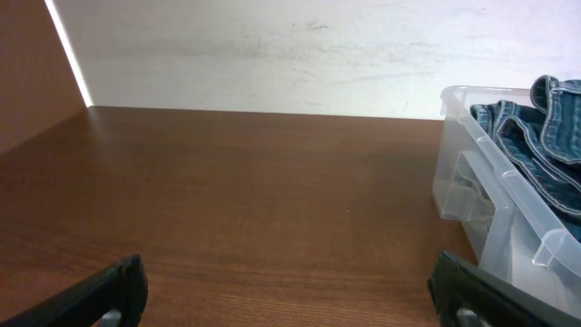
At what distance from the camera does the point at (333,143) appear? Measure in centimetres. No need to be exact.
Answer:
The depth of the point at (333,143) is 52 cm.
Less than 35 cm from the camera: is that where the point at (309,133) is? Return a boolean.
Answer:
False
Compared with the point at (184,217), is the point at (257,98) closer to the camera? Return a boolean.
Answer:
False
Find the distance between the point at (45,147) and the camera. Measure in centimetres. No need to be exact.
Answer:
The point at (45,147) sits 52 cm from the camera.
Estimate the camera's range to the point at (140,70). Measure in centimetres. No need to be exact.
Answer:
The camera sees the point at (140,70) at a depth of 63 cm.
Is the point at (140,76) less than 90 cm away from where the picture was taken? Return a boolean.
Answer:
True
